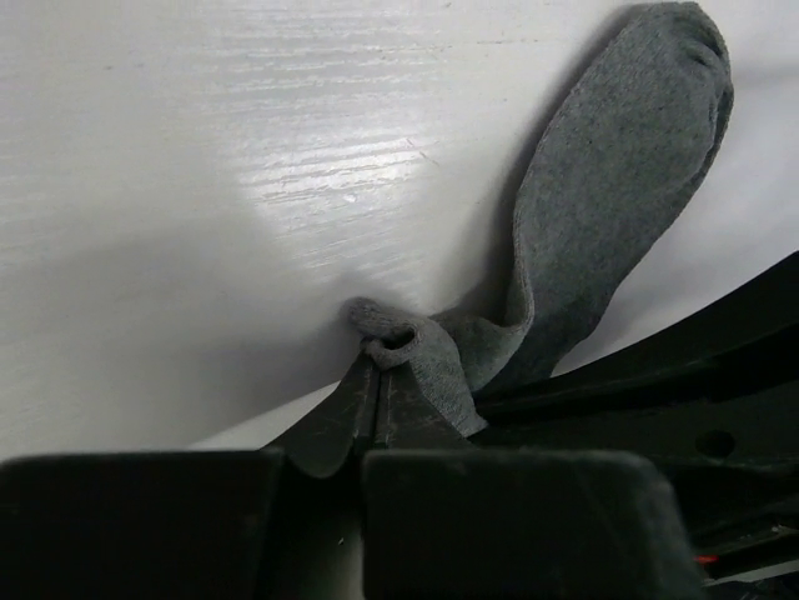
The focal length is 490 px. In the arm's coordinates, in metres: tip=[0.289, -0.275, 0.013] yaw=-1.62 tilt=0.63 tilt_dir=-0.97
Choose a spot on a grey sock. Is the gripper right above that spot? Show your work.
Grey sock: pixel (626, 153)
Where the gripper would land: (380, 356)
Gap right in the image ≈ 0.092 m
Gap up in the image ≈ 0.052 m
Image right, in the arm's axes = (cos(yaw), sin(yaw)) = (cos(-1.62), sin(-1.62)) = (-0.049, -0.999)
Image up, in the arm's axes = (-sin(yaw), cos(yaw)) = (0.999, -0.049)
Move = gap right · image right + gap up · image up = 0.092 · (-0.049, -0.999) + 0.052 · (0.999, -0.049) = (0.047, -0.094) m
Target = tip + move = (0.289, -0.275) + (0.047, -0.094) = (0.336, -0.369) m
Distance to move = √(0.047² + (-0.094)²) = 0.105 m
Lined up (within 0.02 m)? 0.105 ≥ 0.02, so no
